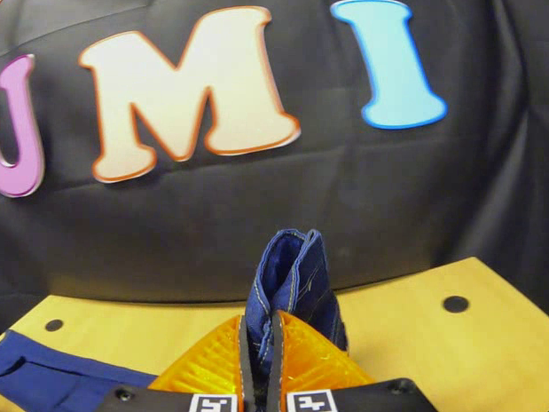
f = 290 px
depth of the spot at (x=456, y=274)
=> 50.8 centimetres
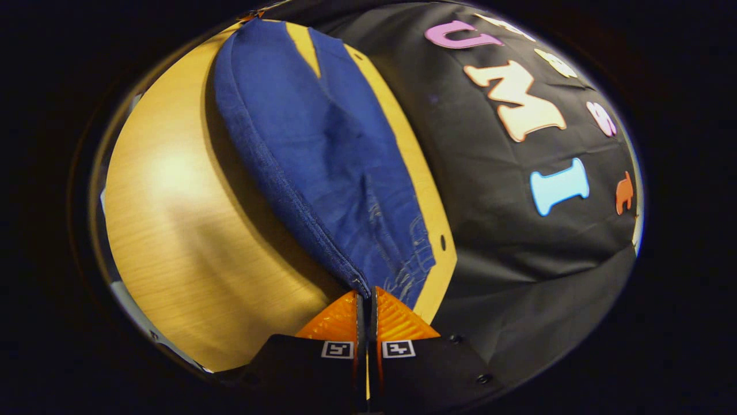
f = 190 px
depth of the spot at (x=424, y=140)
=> 59.3 centimetres
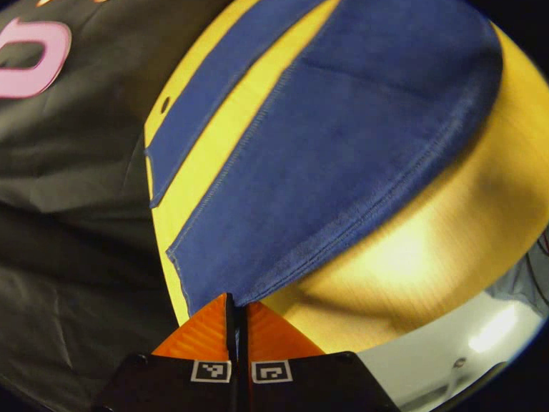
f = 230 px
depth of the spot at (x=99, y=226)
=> 66.5 centimetres
